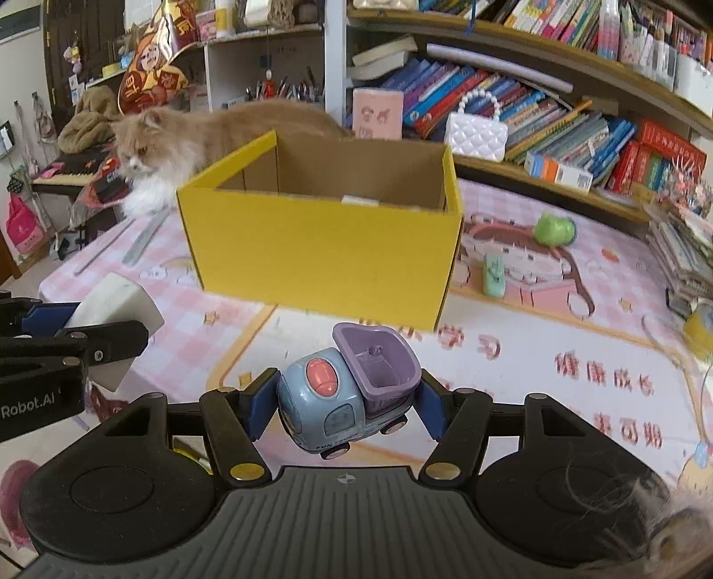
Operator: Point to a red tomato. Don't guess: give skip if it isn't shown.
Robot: skip
Operator: How far into the scene is the yellow cardboard box @ [321, 236], counting from the camera (millimetres)? Don't guess: give skip if it isn't shown.
Robot: 251 mm
